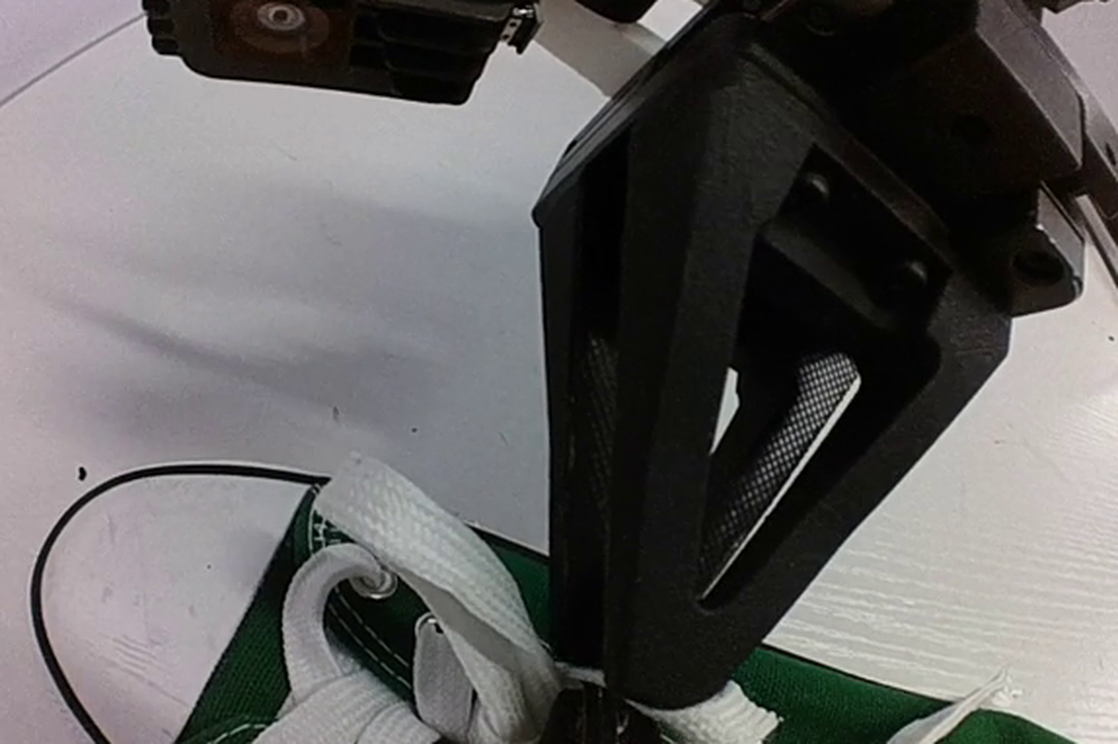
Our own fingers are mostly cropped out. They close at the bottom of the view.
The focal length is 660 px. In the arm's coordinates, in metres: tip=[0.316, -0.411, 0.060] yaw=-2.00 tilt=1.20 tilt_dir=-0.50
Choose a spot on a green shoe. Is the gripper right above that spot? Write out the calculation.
Green shoe: at (248, 657)
Spot straight below the gripper: (608, 709)
Gap right in the picture ~ -0.062 m
Gap up in the picture ~ 0.004 m
Picture right, in the arm's axes = (cos(yaw), sin(yaw)) = (cos(-2.00), sin(-2.00)) = (-0.416, -0.909)
Picture up, in the arm's axes = (-sin(yaw), cos(yaw)) = (0.909, -0.416)
Move = gap right * picture right + gap up * picture up = -0.062 * (-0.416, -0.909) + 0.004 * (0.909, -0.416) = (0.029, 0.055) m
New position = tip + move = (0.316, -0.411) + (0.029, 0.055) = (0.345, -0.356) m
Length of the move = sqrt(0.029**2 + 0.055**2) = 0.062 m
Lined up (within 0.02 m)? 0.062 >= 0.02, so no
